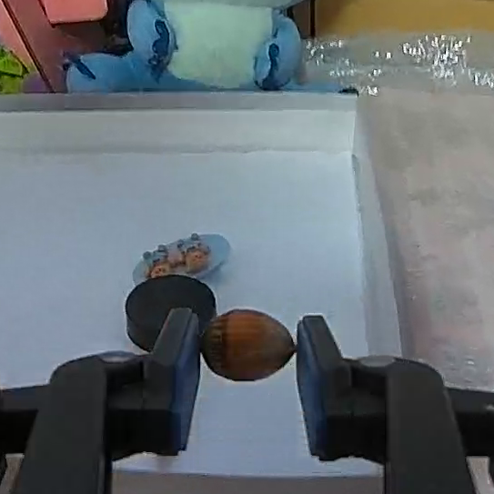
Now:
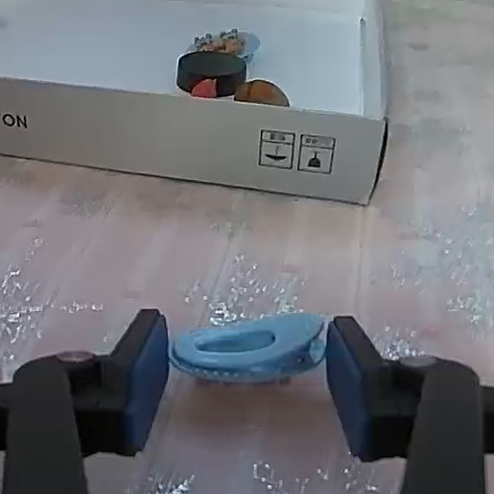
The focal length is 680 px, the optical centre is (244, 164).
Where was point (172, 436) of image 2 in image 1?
out of view
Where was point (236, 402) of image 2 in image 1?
out of view
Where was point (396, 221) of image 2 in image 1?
out of view
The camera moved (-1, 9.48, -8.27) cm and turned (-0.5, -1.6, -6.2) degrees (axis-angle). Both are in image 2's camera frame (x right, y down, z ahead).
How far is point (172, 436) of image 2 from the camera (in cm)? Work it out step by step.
Match in image 1: out of view, so can't triangulate
Depth by eye ≈ 15.7 cm
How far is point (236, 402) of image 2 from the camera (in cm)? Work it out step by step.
Match in image 1: out of view, so can't triangulate
Depth by eye ≈ 16.8 cm
